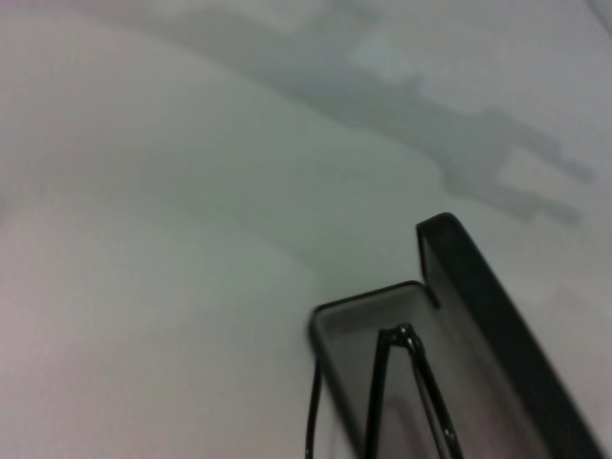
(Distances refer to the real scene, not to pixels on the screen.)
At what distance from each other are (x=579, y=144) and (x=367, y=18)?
0.601 ft

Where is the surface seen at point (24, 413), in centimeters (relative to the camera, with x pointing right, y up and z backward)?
(-11.8, -7.5, -24.0)

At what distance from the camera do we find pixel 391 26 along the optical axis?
1.485 feet

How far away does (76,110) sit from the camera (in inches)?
13.57

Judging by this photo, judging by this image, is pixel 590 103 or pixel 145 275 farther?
pixel 590 103

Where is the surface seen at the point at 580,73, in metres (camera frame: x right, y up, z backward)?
(0.213, 0.126, -0.465)

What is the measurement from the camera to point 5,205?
297 mm

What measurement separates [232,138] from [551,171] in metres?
0.216

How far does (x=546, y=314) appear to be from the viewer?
1.105 feet

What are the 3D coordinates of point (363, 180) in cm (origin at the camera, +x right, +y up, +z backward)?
(3.2, 3.2, -35.7)

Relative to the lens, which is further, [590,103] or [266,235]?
[590,103]

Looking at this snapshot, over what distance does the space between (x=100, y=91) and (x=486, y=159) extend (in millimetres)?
251

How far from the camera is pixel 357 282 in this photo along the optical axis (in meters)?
0.315

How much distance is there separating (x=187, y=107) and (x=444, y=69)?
0.644ft

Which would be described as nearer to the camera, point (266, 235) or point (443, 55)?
point (266, 235)

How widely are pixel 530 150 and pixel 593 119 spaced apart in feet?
0.241

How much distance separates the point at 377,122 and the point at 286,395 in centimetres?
19.7

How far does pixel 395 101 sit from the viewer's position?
1.324 feet

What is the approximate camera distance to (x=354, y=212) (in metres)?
0.341

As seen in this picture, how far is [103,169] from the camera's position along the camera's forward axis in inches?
12.74

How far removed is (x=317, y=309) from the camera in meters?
0.296
